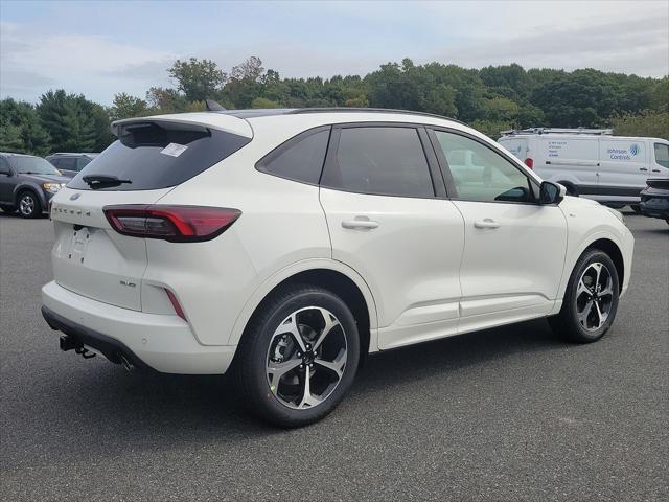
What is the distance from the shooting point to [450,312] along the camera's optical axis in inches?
166

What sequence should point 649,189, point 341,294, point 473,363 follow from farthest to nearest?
point 649,189 > point 473,363 > point 341,294

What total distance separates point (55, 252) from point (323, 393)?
1756 millimetres

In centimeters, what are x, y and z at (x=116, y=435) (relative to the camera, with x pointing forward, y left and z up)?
(348, 112, -95)

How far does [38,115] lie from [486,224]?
224 feet

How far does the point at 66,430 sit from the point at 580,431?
2.71 m

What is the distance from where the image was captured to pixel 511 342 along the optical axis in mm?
5391

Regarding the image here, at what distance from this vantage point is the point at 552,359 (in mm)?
4895

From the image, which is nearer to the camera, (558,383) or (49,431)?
(49,431)

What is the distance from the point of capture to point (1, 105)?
61.4 meters

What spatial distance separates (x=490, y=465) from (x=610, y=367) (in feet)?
6.39

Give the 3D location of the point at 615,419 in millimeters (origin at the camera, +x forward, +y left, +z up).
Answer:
(3725, -1551, -933)

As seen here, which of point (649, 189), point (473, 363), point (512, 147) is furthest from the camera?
point (512, 147)

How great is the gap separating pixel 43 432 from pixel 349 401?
1.69 meters

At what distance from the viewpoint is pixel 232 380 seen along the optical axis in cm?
344

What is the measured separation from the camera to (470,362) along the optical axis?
4.82m

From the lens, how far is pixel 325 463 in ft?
10.5

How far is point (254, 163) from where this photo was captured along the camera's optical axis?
3.47 m

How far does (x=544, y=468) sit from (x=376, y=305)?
1215 millimetres

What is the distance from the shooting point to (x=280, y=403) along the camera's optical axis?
350 centimetres

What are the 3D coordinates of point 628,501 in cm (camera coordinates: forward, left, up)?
(284, -124, -106)

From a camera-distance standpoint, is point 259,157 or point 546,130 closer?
point 259,157

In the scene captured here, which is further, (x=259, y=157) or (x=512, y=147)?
(x=512, y=147)
